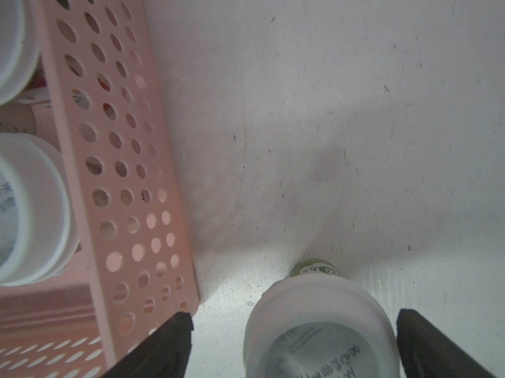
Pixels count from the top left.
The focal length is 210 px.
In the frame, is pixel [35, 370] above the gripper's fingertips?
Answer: No
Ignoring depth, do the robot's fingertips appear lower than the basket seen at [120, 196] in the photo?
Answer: Yes
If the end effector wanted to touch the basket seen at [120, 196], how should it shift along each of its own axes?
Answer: Left 8.4 cm, up 4.2 cm and forward 3.1 cm
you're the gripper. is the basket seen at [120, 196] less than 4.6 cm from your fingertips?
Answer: No
